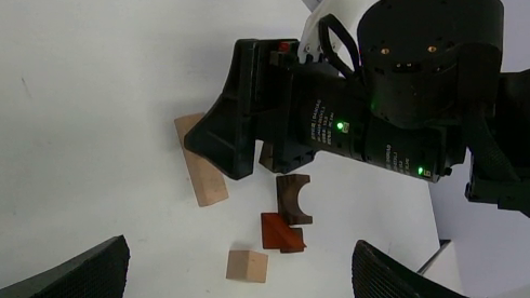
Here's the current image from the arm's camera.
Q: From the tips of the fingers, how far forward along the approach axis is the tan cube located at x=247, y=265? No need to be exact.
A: Roughly 13 cm ahead of the tips.
